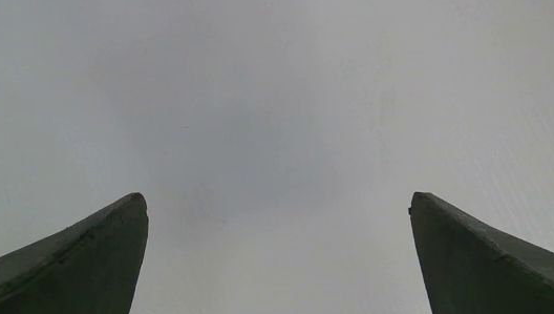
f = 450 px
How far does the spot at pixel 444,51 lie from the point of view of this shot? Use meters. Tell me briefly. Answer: From the viewpoint of this photo, the spot at pixel 444,51 is 0.246 meters away.
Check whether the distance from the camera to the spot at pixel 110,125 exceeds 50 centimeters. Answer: nope
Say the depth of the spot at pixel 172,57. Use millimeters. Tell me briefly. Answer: From the lens, the spot at pixel 172,57 is about 272 millimeters away.
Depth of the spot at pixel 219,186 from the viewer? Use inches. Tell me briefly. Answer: The camera sees the spot at pixel 219,186 at a depth of 10.3 inches.
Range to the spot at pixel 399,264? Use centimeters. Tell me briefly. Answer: Looking through the camera, the spot at pixel 399,264 is about 24.4 centimeters away.
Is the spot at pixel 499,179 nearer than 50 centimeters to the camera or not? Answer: yep
